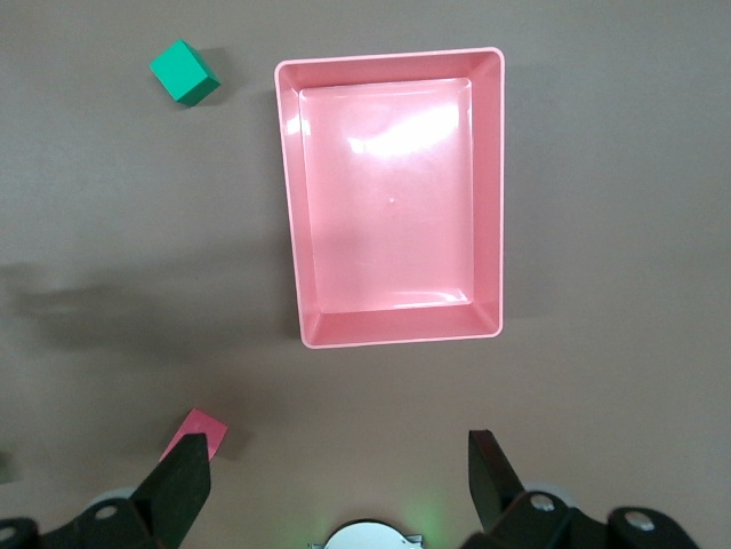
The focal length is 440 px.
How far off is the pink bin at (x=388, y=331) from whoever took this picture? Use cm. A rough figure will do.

56 cm

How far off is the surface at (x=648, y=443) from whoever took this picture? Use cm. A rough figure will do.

68 cm

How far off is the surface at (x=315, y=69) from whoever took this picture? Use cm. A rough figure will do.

48 cm

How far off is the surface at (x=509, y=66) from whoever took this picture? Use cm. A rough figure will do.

55 cm

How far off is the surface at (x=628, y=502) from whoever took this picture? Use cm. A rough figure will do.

71 cm

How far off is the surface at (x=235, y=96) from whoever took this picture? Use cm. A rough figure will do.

55 cm

